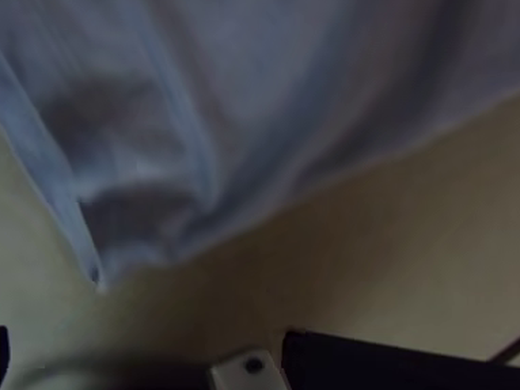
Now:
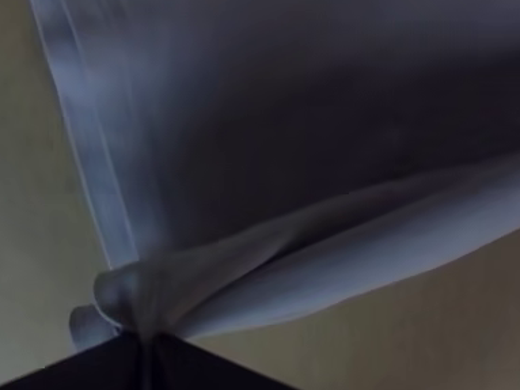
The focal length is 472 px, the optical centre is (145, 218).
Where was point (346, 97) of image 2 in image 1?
out of view
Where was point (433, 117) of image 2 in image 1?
out of view
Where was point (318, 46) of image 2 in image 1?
out of view
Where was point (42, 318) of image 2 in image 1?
out of view
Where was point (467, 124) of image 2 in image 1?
out of view
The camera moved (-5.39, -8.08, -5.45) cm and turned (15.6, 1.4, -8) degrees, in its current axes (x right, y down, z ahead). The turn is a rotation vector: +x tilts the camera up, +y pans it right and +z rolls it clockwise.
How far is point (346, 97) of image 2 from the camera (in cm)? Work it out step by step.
Same point in image 1: out of view, so can't triangulate
Depth ≈ 16.8 cm
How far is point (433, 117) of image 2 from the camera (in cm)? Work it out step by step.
Same point in image 1: out of view, so can't triangulate
Depth ≈ 16.9 cm
